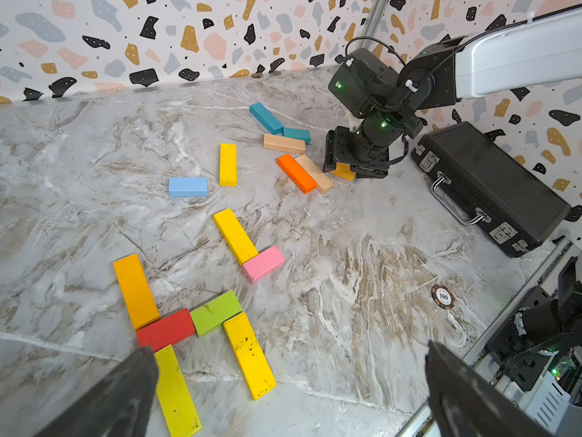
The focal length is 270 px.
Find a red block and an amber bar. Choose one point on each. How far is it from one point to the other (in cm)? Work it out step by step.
Red block: at (166, 328), depth ≈ 32.3 cm
Amber bar: at (135, 290), depth ≈ 34.0 cm
Gap across the image ≈ 6.0 cm
Depth gap = 34.0 - 32.3 = 1.7 cm
Total distance = √(gap across the image² + depth gap²) = √(6.0² + 1.7²) = 6.2 cm
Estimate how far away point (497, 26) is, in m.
0.625
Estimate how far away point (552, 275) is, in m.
0.544
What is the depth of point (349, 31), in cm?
81.7
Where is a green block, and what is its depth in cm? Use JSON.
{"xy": [217, 312], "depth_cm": 34.6}
